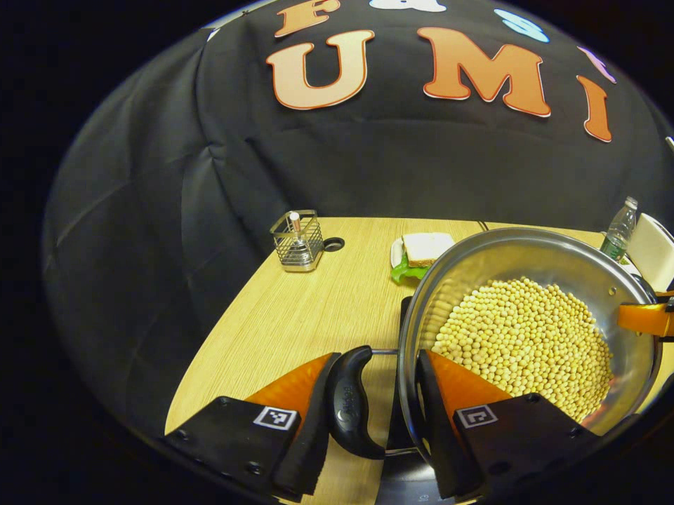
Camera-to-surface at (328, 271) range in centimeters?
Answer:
45.2 centimeters
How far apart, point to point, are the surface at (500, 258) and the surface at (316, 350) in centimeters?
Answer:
27.4 centimeters
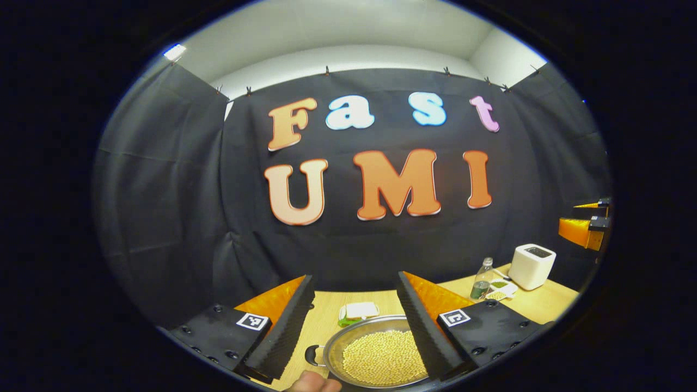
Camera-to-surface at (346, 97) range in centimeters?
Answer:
70.5 centimeters
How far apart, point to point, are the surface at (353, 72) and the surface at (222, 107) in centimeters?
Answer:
83.5 centimeters
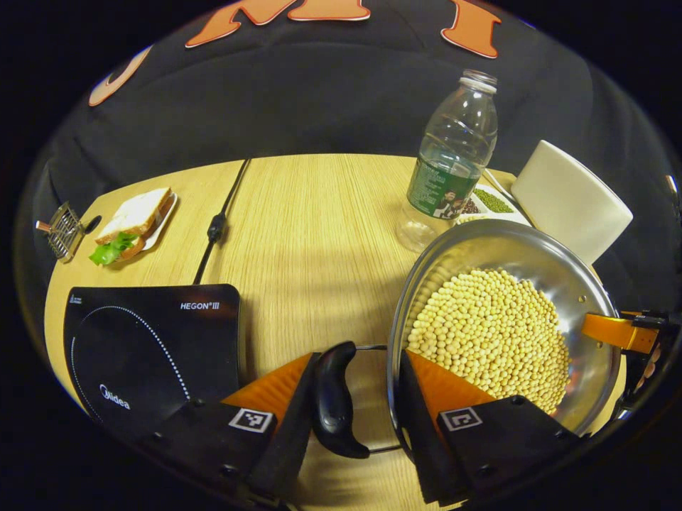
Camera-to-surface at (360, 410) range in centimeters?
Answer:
14.0 centimeters
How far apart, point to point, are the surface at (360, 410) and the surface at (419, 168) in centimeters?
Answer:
24.0 centimeters
